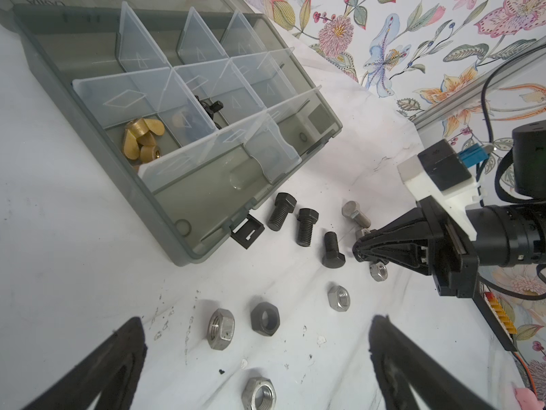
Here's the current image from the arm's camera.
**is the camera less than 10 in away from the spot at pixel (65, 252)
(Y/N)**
Y

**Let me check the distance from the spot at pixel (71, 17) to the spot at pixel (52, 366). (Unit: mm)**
Approximately 224 mm

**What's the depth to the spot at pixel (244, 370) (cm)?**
Approximately 19.3 cm

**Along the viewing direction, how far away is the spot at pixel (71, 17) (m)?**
Approximately 0.160 m

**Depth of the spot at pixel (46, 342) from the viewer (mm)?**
Approximately 129 mm

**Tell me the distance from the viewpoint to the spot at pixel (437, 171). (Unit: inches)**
Approximately 8.3 in

